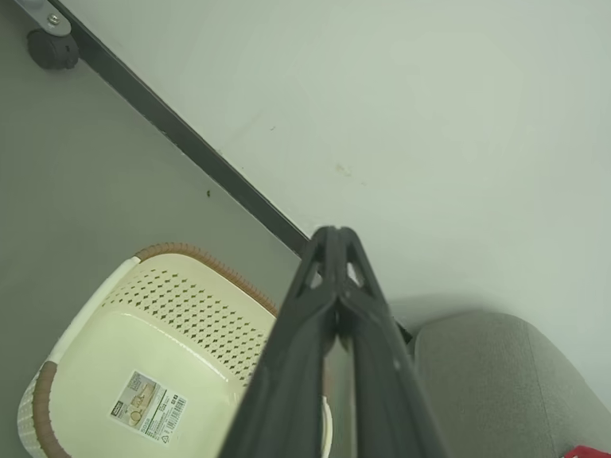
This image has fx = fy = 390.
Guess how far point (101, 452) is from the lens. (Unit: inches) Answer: Looks like 16.3 inches.
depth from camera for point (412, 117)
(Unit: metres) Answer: Looks like 0.526 metres.
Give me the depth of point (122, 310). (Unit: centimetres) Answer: Its depth is about 48.4 centimetres.
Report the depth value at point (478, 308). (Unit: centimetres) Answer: It's about 73.2 centimetres away.
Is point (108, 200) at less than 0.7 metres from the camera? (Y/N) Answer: Y
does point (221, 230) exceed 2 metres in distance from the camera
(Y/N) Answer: N
